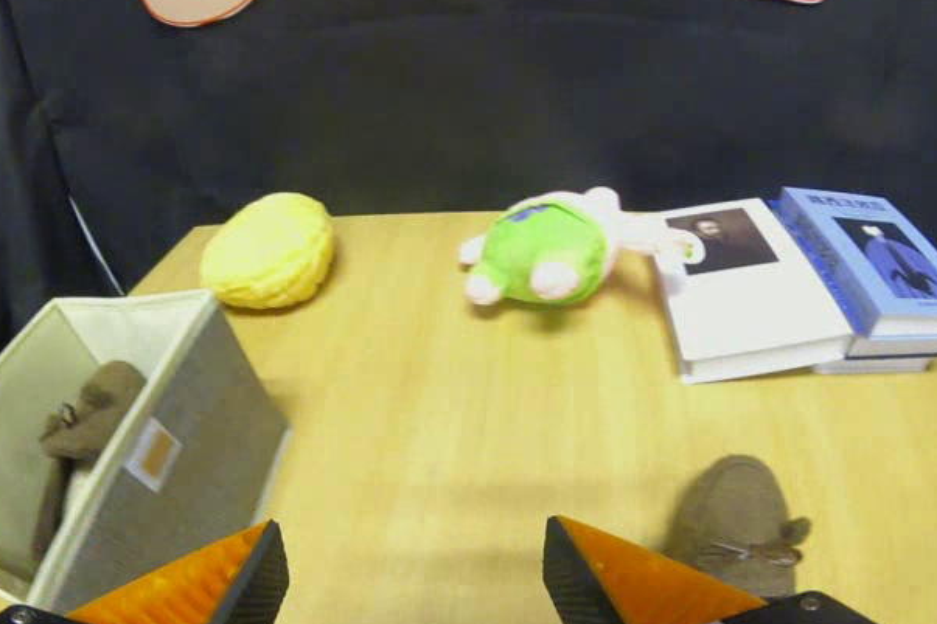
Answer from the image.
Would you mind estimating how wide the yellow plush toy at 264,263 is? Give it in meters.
Approximately 0.144 meters.
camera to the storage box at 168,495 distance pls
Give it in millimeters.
Approximately 255 millimeters.
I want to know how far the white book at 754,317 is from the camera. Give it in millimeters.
Approximately 366 millimeters.
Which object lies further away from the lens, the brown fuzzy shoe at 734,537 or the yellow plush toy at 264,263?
The yellow plush toy.
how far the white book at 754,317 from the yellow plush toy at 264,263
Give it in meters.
Approximately 0.473 meters.
